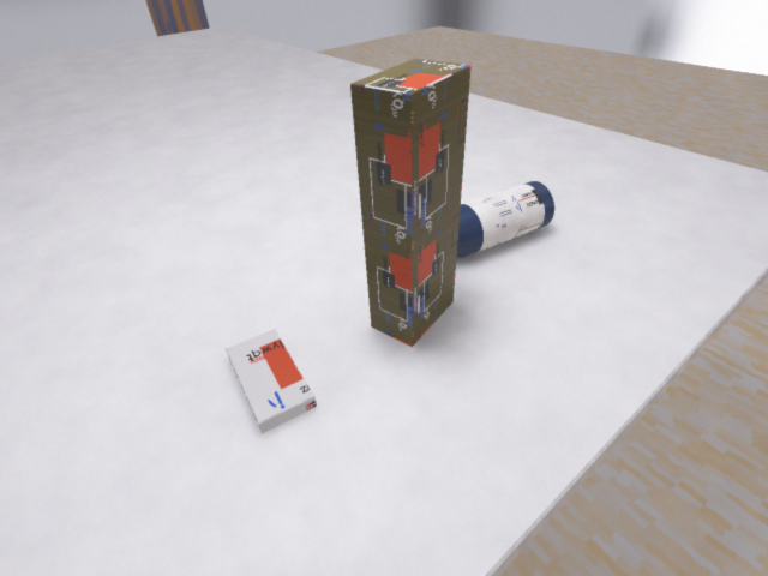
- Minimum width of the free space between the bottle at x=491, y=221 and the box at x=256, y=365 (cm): 16.1
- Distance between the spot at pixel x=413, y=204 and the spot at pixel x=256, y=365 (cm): 18.1
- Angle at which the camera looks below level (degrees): 39
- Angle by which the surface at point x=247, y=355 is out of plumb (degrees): 90
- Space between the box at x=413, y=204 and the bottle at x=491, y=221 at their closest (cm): 1.9
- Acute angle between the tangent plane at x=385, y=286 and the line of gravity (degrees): 0
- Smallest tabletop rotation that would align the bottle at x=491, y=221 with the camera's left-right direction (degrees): 29
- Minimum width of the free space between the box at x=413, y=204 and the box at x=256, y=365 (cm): 7.8
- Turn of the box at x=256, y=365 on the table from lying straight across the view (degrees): 59
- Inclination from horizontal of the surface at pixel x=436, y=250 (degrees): 90
